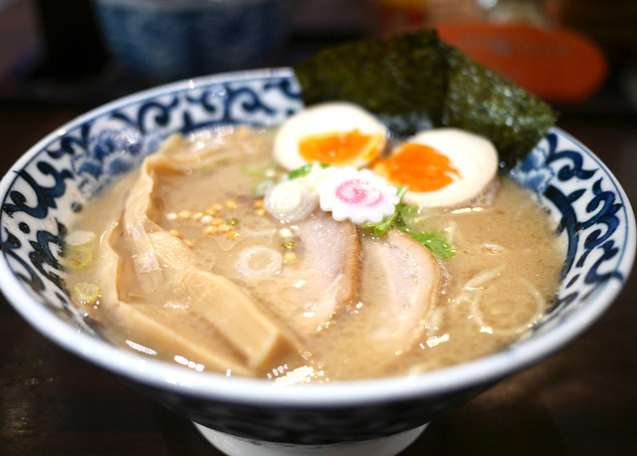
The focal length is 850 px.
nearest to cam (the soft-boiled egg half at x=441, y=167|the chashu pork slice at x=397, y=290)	The chashu pork slice.
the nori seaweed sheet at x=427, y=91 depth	353 mm.
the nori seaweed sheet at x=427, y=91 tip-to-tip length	106 mm.
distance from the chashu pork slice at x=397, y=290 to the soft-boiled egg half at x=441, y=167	72 mm.
